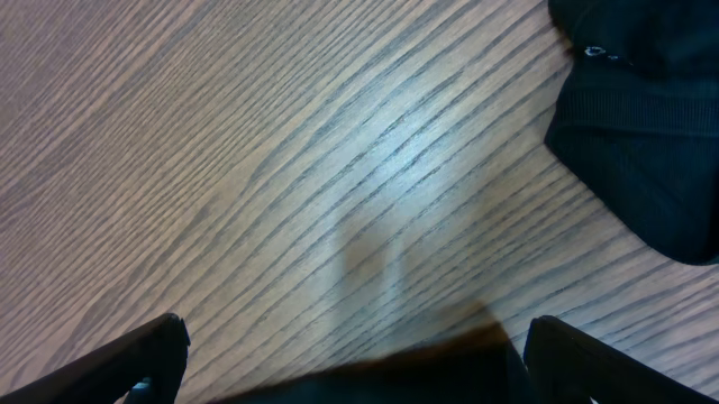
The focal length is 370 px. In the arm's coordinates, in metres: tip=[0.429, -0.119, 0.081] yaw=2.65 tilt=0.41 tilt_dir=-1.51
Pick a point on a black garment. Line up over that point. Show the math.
Black garment: pixel (633, 136)
Going straight down, the gripper lands at: (397, 256)
Offset right in the image ≈ 0.095 m
Offset up in the image ≈ 0.056 m
Image right, in the arm's axes = (cos(yaw), sin(yaw)) = (cos(2.65), sin(2.65)) = (-0.882, 0.472)
Image up, in the arm's axes = (-sin(yaw), cos(yaw)) = (-0.472, -0.882)
Move = offset right · image right + offset up · image up = 0.095 · (-0.882, 0.472) + 0.056 · (-0.472, -0.882) = (-0.110, -0.005) m
Target = tip + move = (0.429, -0.119) + (-0.110, -0.005) = (0.319, -0.124) m
Distance to move = √((-0.110)² + (-0.005)²) = 0.110 m
Lined up to begin with (within 0.02 m)? 0.110 ≥ 0.02, so no
